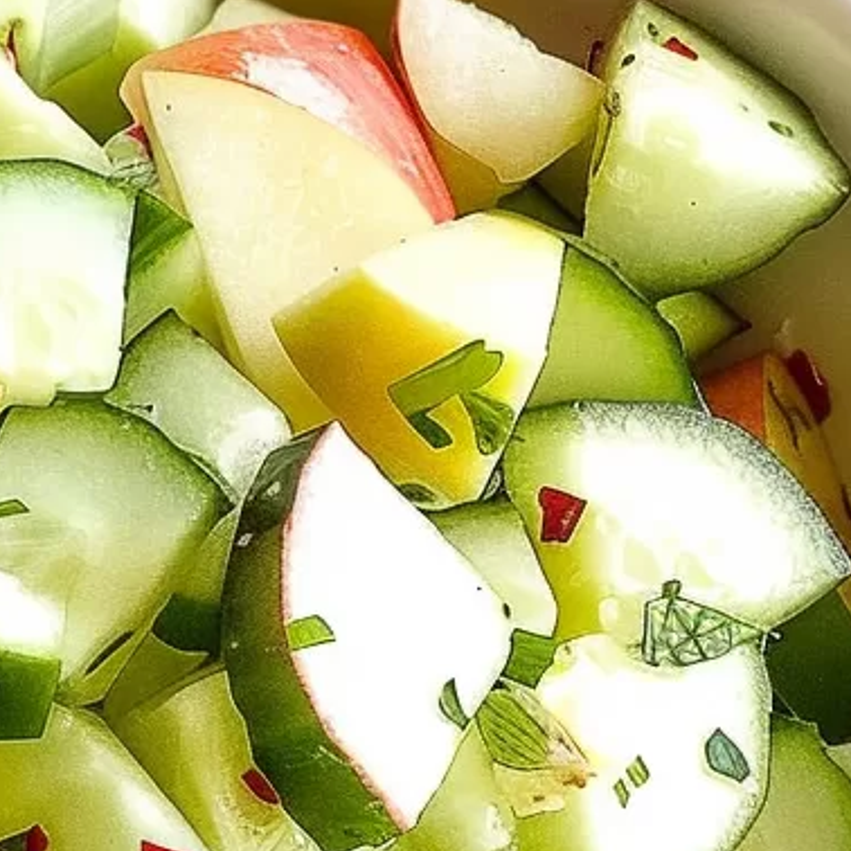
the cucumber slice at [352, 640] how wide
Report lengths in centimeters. The physical width of the cucumber slice at [352, 640] comes out to 2.7 centimetres.
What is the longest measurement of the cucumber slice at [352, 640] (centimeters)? Physically, the cucumber slice at [352, 640] is about 3.9 centimetres in length.
